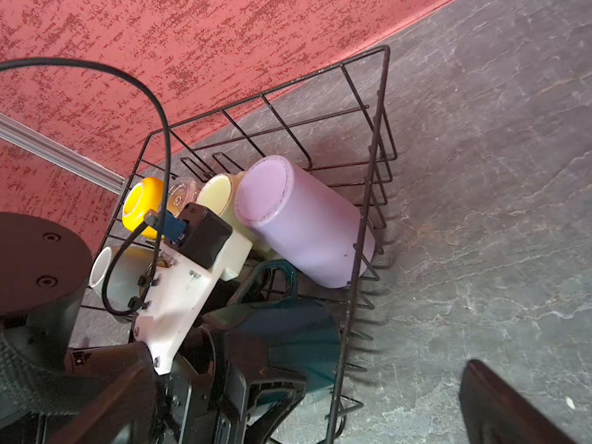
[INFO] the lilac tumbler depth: 10 inches
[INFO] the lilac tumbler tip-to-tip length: 5 inches
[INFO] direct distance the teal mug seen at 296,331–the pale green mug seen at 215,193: 6 inches
